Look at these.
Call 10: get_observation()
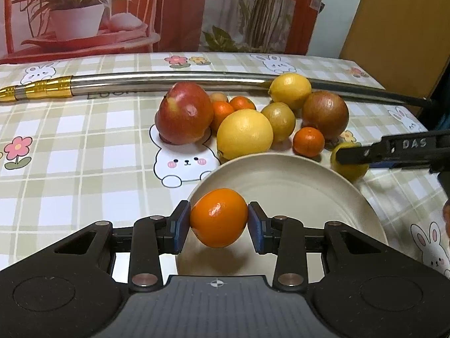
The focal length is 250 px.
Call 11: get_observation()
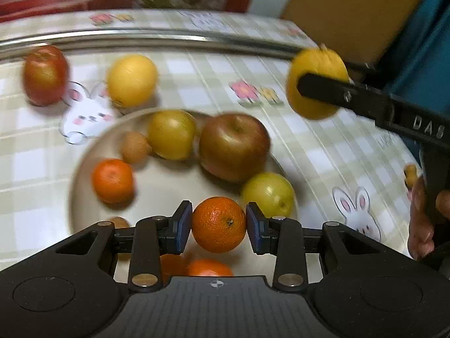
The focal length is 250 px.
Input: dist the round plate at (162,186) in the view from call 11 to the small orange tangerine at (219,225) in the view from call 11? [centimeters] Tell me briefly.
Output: Looks like 10 centimeters.
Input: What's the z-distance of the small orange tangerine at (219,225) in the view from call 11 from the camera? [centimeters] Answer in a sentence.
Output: That's 13 centimeters.
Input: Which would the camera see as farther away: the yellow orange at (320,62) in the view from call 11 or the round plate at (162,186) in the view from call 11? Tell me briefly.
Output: Looks like the round plate.
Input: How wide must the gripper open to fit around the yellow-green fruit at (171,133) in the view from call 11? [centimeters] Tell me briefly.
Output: 4 centimeters
